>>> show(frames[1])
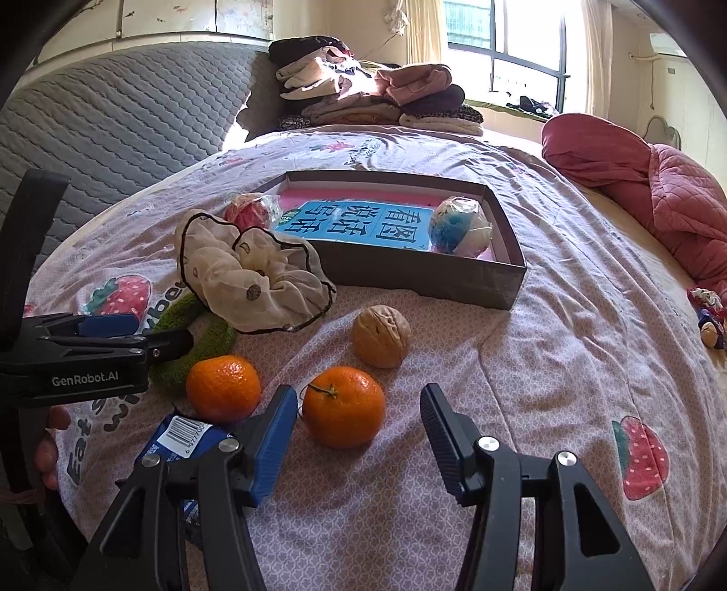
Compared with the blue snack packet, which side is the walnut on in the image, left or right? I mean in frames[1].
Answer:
right
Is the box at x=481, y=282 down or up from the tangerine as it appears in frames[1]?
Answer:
up
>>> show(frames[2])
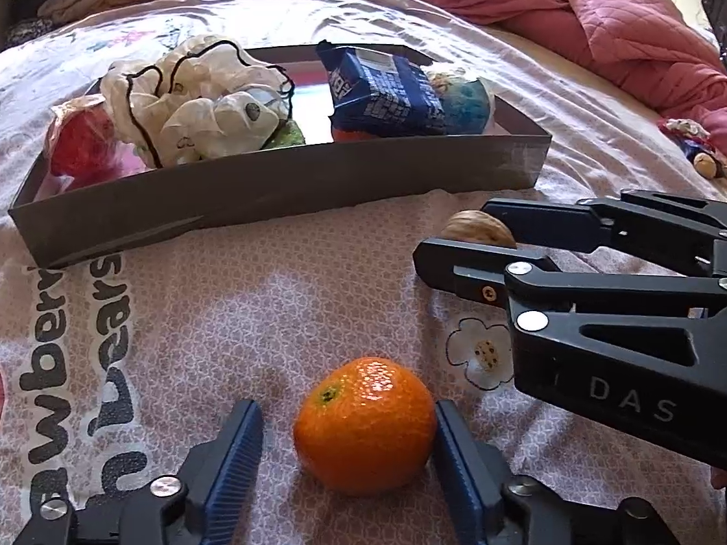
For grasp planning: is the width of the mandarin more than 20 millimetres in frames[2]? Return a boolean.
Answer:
True
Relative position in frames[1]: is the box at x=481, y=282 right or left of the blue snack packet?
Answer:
right
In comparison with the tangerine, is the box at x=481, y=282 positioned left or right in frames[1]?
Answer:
right
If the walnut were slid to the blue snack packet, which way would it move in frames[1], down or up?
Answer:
down
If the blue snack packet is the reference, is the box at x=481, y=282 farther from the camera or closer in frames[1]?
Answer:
farther
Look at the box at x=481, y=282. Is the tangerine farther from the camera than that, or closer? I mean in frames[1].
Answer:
closer
